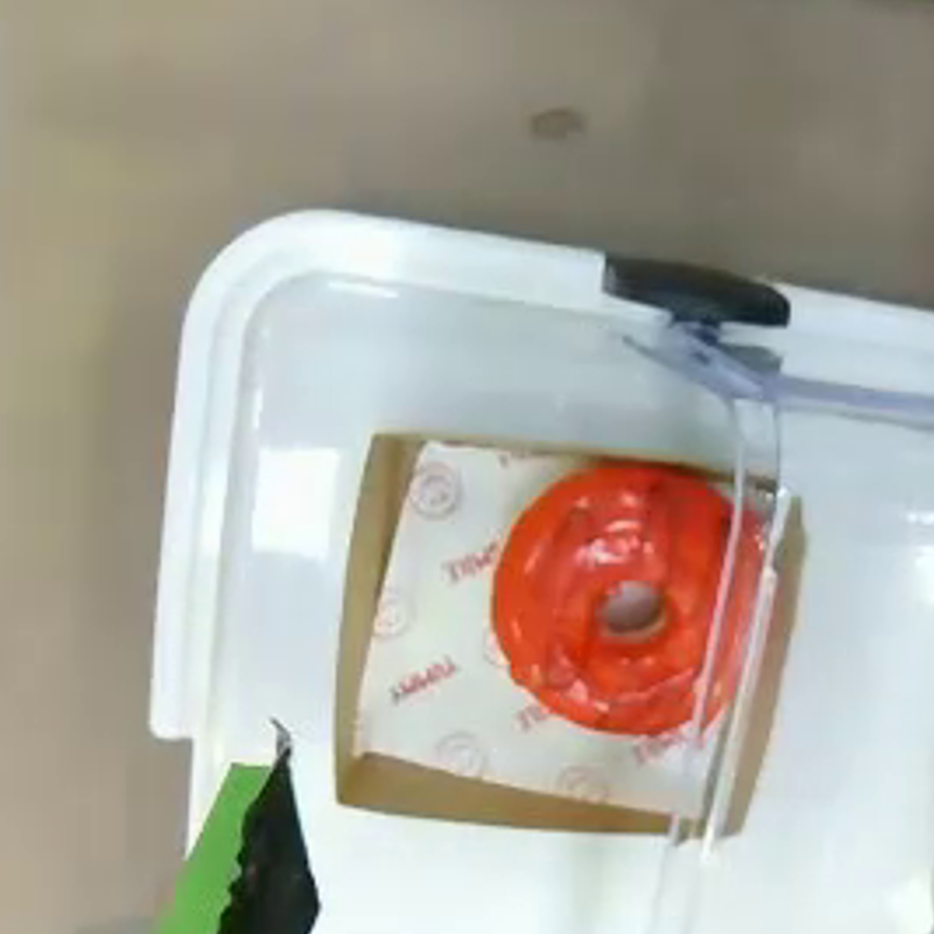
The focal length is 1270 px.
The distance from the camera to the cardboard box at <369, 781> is 16.4 inches.
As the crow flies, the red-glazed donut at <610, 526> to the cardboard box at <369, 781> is 4.9 inches.
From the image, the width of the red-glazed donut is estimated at 2.8 inches.
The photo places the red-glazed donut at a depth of 15.7 inches.
